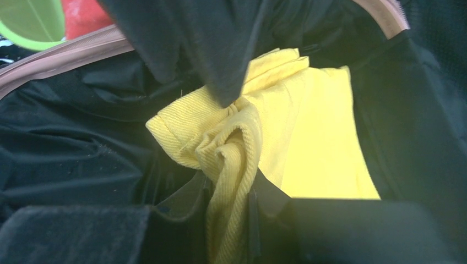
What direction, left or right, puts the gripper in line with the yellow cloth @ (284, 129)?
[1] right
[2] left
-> 1
